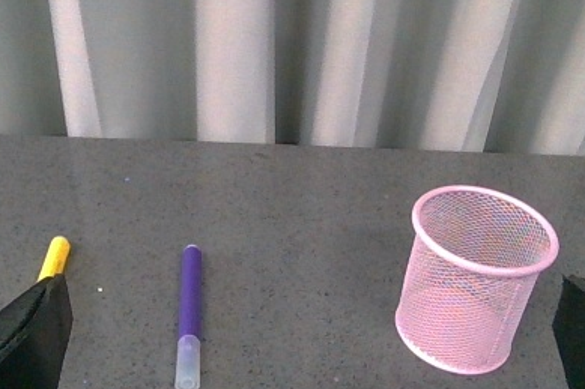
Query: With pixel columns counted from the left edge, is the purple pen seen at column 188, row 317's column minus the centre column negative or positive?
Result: negative
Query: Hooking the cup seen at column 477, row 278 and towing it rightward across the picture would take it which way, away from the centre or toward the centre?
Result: away from the centre
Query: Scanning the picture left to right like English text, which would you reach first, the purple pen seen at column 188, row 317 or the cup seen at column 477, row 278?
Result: the purple pen
